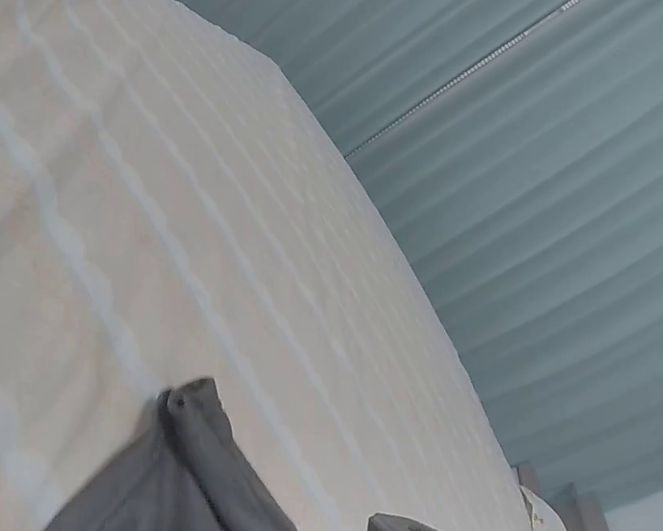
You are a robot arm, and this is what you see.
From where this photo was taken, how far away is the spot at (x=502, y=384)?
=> approximately 152.3 centimetres
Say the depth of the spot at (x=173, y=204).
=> approximately 27.4 centimetres
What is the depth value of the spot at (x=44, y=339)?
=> approximately 13.5 centimetres
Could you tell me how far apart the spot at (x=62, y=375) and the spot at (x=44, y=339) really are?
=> approximately 1.7 centimetres
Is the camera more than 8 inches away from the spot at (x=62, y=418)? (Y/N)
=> N
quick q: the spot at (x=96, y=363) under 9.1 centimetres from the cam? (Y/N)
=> N
